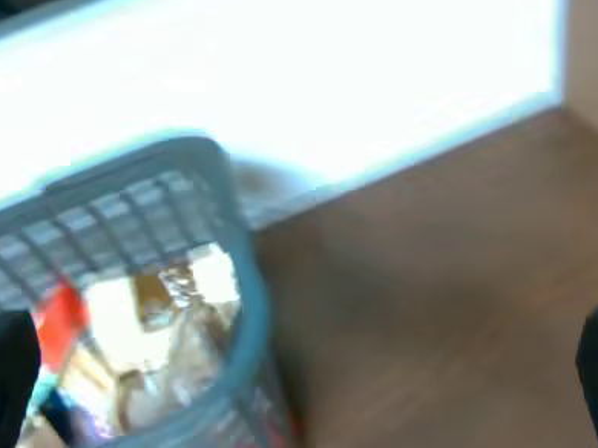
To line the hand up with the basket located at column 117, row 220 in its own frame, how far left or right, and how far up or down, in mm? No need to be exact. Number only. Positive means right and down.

[-197, 182]

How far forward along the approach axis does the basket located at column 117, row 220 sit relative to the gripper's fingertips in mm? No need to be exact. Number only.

359

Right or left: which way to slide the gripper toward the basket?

left

